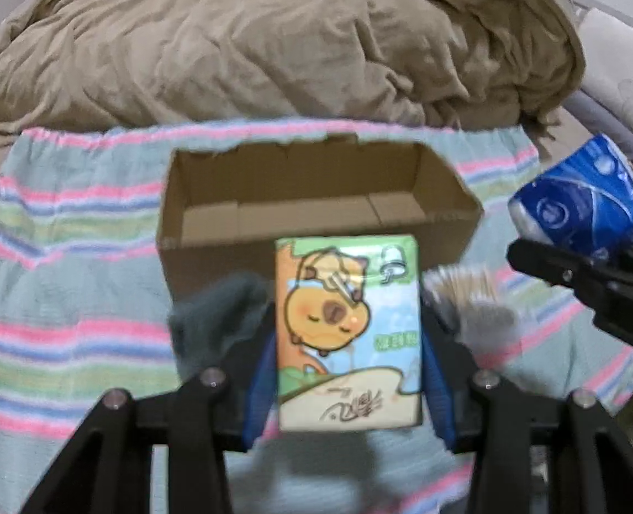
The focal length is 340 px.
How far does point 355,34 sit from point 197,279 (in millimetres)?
376

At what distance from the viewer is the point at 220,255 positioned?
0.219 m

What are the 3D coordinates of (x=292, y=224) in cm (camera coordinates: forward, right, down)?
(32.3, -2.3, -3.0)

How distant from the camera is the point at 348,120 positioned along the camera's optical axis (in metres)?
0.437

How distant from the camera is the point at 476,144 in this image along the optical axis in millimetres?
457

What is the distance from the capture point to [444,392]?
7.7cm

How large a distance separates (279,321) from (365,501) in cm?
16.6

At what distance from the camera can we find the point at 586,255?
12.4cm

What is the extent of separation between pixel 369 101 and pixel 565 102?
1095 mm

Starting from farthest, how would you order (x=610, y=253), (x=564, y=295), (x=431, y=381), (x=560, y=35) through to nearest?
(x=560, y=35) → (x=564, y=295) → (x=610, y=253) → (x=431, y=381)

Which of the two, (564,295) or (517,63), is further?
(517,63)

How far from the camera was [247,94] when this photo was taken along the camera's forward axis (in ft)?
1.338

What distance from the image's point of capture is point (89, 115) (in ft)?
1.241

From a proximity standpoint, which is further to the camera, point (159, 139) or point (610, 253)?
point (159, 139)

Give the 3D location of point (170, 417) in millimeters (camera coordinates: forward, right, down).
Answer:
(68, -35, 38)

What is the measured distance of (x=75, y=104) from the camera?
362mm

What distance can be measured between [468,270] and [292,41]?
1.168 ft

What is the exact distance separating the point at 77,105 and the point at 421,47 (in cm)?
51.1

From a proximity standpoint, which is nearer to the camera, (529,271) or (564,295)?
(529,271)

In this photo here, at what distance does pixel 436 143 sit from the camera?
1.453 feet

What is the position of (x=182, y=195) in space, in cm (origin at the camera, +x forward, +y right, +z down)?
(30.1, -12.8, -5.6)

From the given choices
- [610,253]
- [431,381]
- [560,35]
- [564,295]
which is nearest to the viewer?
[431,381]

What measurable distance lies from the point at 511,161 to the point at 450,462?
0.448 meters
